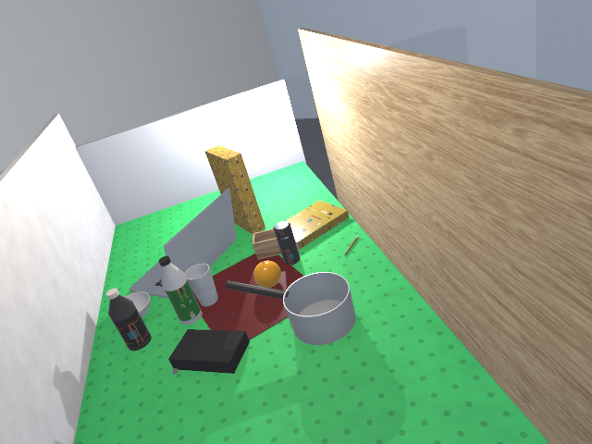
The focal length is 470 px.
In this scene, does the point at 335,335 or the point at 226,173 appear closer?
the point at 335,335

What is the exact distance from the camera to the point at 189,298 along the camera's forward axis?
130.7 centimetres

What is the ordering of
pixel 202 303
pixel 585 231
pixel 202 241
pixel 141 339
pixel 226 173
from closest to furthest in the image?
pixel 585 231
pixel 141 339
pixel 202 303
pixel 202 241
pixel 226 173

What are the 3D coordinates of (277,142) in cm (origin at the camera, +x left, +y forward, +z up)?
(8.1, 211.2, 35.7)

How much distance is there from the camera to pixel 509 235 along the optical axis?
93.5 centimetres

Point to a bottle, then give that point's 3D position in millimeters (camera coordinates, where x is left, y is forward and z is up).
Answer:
[179, 292], at (319, 1283, -194)

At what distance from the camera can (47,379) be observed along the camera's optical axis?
1055 millimetres

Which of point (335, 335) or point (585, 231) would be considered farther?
point (335, 335)

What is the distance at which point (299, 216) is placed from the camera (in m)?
1.66

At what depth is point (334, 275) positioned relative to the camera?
3.985 feet

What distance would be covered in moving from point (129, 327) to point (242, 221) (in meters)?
0.59

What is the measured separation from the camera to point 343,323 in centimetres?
112.8

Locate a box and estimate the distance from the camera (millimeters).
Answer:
(239,185), 1605 millimeters

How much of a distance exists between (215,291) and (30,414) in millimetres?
569

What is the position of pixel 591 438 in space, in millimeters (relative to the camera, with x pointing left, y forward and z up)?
(-571, 904, -419)

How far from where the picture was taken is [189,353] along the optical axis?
1.17 m

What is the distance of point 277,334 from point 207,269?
12.38 inches

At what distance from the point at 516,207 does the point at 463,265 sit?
34.1cm

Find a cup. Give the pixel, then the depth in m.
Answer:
(202, 284), 1.340 m

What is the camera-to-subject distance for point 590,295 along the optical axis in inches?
30.01
